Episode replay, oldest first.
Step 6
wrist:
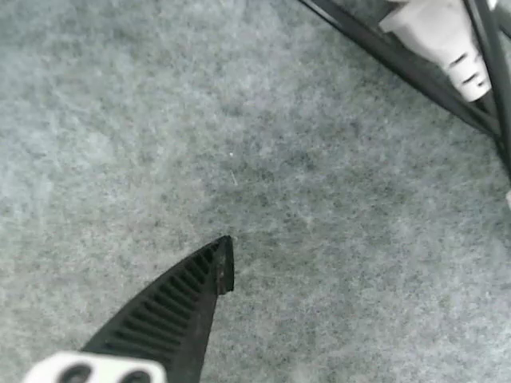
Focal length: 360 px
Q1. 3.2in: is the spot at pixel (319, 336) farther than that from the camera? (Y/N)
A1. Y.

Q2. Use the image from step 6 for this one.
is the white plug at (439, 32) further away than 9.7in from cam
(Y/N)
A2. N.

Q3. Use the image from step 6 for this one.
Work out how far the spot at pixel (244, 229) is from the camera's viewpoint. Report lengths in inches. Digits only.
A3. 5

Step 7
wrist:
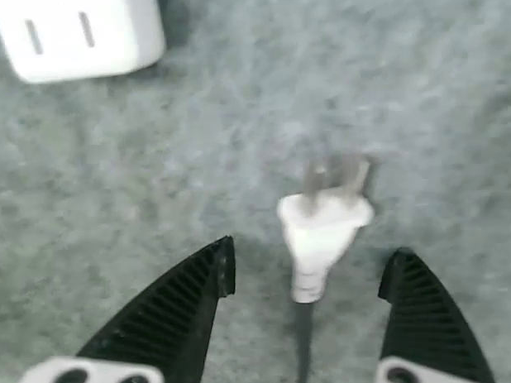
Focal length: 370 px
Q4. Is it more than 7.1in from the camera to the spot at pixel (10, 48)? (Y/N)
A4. N.

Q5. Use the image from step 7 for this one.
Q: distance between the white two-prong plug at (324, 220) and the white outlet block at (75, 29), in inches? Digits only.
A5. 3

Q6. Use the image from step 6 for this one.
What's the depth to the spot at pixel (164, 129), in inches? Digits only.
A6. 5

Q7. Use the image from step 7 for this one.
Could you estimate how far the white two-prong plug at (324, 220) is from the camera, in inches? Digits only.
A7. 4

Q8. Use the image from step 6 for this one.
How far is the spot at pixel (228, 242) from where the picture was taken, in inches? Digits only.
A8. 5

